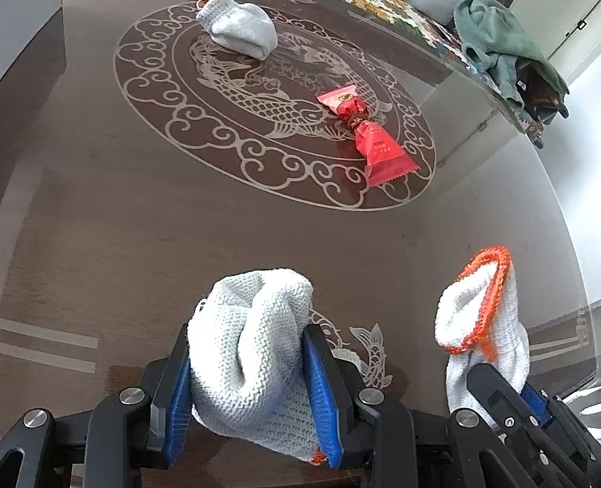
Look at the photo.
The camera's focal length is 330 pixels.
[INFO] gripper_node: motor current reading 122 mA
<question>Give me the range from the camera to the balled-up white knit glove at column 251, row 350.</question>
<answer>92 millimeters</answer>
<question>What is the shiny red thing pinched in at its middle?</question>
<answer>A twisted wrapper</answer>
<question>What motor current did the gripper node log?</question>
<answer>122 mA</answer>
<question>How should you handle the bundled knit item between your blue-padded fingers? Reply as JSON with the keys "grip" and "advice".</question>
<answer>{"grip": "gentle but firm", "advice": "Close on the thick middle of the fabric and lift slowly so it doesn't slip or unfold."}</answer>
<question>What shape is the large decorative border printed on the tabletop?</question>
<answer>Round, like a ring</answer>
<question>How much more remote from the camera is the red wrapper at column 369, row 133 than the point at column 120, row 355?</question>
<answer>123 millimeters</answer>
<question>Guess how far the point at column 499, row 255 is from the lens.</question>
<answer>139 millimeters</answer>
